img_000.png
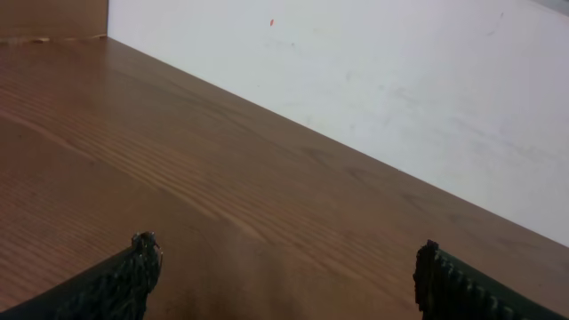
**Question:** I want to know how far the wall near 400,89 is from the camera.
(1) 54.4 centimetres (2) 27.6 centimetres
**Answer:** (1) 54.4 centimetres

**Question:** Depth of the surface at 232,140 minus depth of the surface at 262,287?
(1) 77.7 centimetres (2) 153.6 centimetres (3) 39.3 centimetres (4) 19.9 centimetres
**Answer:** (4) 19.9 centimetres

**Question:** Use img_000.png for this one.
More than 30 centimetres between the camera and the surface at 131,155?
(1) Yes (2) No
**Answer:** (1) Yes

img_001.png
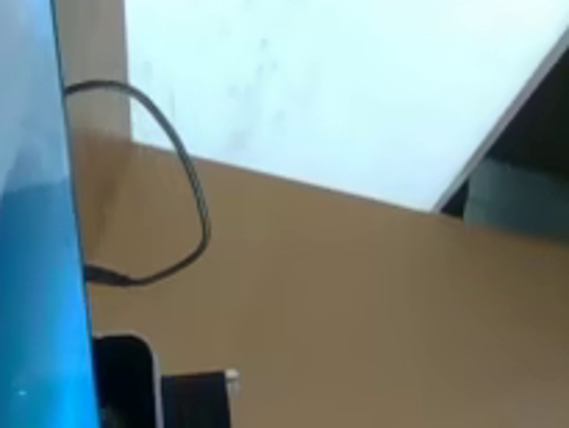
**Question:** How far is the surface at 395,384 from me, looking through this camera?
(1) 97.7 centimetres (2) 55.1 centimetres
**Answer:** (1) 97.7 centimetres

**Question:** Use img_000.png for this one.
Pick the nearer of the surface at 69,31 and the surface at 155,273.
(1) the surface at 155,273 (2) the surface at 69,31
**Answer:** (1) the surface at 155,273

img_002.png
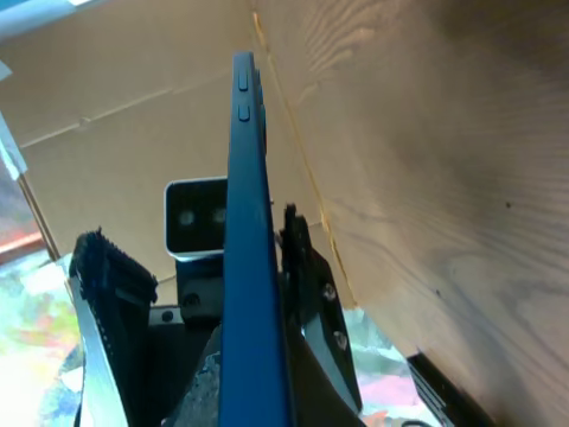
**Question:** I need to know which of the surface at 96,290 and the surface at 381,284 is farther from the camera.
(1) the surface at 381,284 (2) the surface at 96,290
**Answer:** (1) the surface at 381,284

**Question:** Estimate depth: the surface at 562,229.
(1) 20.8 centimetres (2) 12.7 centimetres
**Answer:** (1) 20.8 centimetres

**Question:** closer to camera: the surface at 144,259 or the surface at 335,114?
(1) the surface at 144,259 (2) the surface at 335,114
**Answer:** (2) the surface at 335,114

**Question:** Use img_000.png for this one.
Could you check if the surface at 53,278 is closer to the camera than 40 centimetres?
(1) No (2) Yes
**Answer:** (2) Yes

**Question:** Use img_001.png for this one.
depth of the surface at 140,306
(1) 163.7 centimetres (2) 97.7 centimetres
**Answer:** (2) 97.7 centimetres

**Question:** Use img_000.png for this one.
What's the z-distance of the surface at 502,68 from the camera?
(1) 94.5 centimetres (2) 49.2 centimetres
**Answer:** (2) 49.2 centimetres

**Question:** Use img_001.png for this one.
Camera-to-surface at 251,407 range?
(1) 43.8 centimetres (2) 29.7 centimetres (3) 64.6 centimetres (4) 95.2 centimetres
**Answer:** (4) 95.2 centimetres

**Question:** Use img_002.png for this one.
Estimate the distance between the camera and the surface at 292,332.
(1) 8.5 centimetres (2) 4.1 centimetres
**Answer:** (1) 8.5 centimetres

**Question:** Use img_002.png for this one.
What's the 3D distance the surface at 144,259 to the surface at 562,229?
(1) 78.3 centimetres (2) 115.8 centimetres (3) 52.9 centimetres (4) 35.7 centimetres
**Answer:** (1) 78.3 centimetres

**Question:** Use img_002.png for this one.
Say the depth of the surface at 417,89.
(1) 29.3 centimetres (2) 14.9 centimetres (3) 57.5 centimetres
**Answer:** (1) 29.3 centimetres

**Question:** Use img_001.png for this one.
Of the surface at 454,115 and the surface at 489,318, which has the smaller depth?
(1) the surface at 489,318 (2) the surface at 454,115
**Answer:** (2) the surface at 454,115

